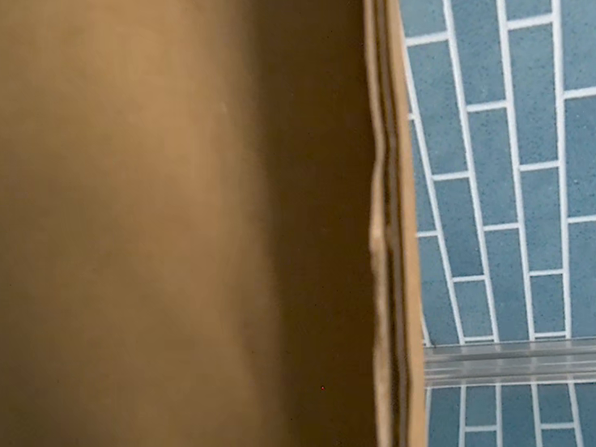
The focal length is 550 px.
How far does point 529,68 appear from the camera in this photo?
1.388 feet

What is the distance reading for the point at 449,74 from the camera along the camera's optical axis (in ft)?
1.468

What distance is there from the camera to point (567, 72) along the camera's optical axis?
41.6 centimetres

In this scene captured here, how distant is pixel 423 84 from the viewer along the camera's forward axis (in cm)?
45.9

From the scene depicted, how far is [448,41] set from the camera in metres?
0.432

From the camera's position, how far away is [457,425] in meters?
0.592

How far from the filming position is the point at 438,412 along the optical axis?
0.614m

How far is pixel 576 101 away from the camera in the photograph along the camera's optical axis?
1.402ft

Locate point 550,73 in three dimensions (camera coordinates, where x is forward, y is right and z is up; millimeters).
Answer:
(420, 209, 116)

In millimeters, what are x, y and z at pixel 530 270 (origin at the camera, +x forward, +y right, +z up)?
(544, 247, -47)

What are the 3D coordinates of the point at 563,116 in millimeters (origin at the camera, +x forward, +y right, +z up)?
(438, 230, 87)

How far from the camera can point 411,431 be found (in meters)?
0.076
